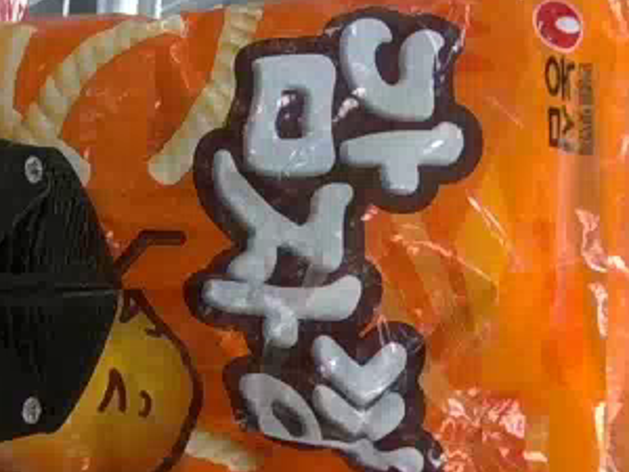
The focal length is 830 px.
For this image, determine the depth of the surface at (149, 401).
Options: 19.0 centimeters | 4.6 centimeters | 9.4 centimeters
19.0 centimeters

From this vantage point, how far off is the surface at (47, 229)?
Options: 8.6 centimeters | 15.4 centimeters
15.4 centimeters

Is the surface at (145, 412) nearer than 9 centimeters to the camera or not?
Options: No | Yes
No

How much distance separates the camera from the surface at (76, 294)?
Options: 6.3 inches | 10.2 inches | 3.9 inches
6.3 inches

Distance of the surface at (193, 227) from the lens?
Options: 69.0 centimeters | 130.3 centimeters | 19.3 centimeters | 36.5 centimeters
19.3 centimeters

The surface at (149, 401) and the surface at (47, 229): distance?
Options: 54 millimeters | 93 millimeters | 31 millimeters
54 millimeters

